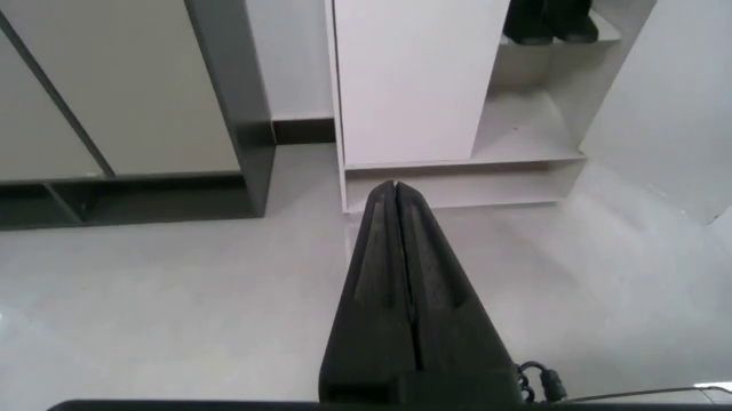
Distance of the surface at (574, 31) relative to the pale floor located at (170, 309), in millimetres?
910mm.
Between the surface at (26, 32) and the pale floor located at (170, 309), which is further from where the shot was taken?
The pale floor located at (170, 309).
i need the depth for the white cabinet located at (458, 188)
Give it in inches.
35.4in.
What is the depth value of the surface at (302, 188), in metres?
0.938m.
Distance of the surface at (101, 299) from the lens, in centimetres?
74.9cm.
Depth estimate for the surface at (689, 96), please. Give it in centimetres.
59.6cm.
